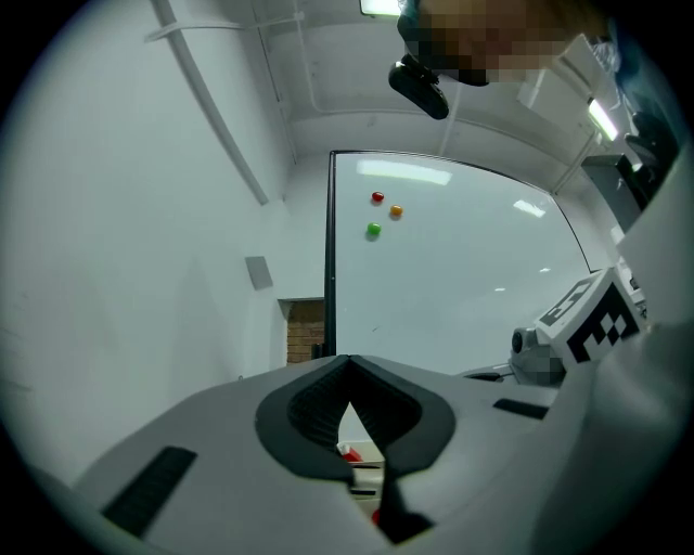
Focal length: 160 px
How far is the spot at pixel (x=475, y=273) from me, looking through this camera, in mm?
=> 297 mm
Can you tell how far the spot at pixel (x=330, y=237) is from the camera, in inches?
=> 13 in
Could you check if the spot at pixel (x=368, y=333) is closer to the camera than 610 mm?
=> yes
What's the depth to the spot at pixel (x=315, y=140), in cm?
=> 146 cm
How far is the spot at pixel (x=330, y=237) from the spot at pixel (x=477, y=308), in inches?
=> 13 in
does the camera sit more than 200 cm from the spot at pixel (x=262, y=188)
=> no
